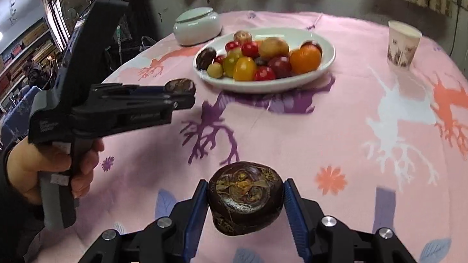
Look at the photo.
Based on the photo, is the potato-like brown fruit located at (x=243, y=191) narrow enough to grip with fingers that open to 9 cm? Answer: Yep
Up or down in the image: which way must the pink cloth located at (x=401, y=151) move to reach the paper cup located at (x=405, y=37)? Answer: Up
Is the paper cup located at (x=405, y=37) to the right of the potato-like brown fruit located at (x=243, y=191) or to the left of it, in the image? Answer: Right
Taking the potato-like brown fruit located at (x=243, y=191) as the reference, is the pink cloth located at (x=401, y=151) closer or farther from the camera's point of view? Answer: Farther
